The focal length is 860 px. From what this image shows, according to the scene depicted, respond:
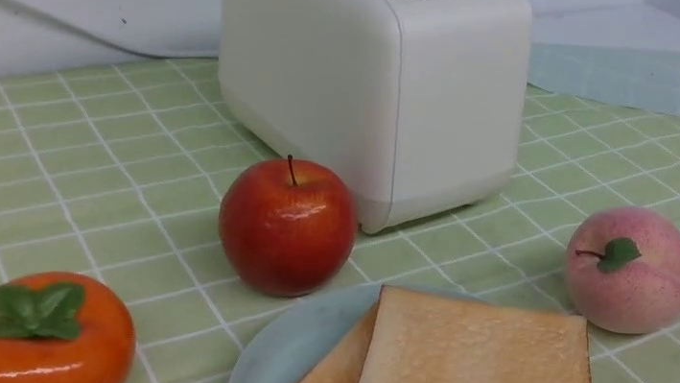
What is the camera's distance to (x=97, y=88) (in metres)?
0.722

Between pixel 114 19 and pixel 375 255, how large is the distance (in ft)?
1.068

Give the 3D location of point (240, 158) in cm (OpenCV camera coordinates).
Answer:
(-7.2, -2.4, 64.0)

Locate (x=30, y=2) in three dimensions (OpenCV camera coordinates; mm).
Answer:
(-235, -145, 693)

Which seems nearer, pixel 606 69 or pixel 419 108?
pixel 419 108

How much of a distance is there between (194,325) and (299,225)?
3.11 inches

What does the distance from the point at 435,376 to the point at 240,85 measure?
29.1 centimetres

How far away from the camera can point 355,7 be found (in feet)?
1.614

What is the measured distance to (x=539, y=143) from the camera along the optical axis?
72.7 centimetres

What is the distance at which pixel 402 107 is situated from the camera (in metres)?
0.506

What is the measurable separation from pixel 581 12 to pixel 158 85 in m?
0.544

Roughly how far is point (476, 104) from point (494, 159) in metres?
0.055

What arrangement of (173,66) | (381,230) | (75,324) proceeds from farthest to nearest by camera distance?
(173,66), (381,230), (75,324)

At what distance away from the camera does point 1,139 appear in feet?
2.085

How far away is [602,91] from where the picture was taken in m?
0.821

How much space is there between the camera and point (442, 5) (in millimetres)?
494

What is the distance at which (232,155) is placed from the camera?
64.6 cm

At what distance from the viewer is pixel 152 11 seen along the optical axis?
29.27 inches

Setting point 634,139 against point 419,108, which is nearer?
point 419,108

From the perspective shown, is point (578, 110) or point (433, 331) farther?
point (578, 110)

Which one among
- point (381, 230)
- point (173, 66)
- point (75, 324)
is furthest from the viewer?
point (173, 66)

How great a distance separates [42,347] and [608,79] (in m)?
0.641

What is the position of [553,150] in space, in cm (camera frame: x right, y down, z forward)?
(18.1, -3.5, 71.9)
